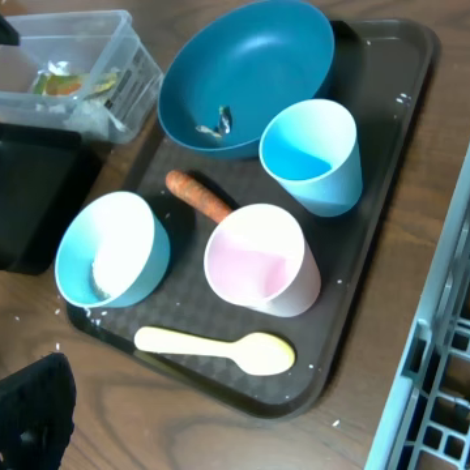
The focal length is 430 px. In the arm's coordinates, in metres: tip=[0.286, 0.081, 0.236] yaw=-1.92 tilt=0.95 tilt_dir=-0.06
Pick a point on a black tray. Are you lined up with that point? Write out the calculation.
Black tray: pixel (387, 46)
Where the gripper would land, going straight down: (380, 422)
Gap right in the image ≈ 0.031 m
Gap up in the image ≈ 0.362 m
Image right, in the arm's axes = (cos(yaw), sin(yaw)) = (cos(-1.92), sin(-1.92)) = (-0.342, -0.940)
Image up, in the arm's axes = (-sin(yaw), cos(yaw)) = (0.940, -0.342)
Move = gap right × image right + gap up × image up = 0.031 × (-0.342, -0.940) + 0.362 × (0.940, -0.342) = (0.330, -0.153) m
New position = tip + move = (0.286, 0.081) + (0.330, -0.153) = (0.616, -0.072) m
Distance to move = √(0.330² + (-0.153)²) = 0.364 m
Lined up (within 0.02 m)? 0.364 ≥ 0.02, so no
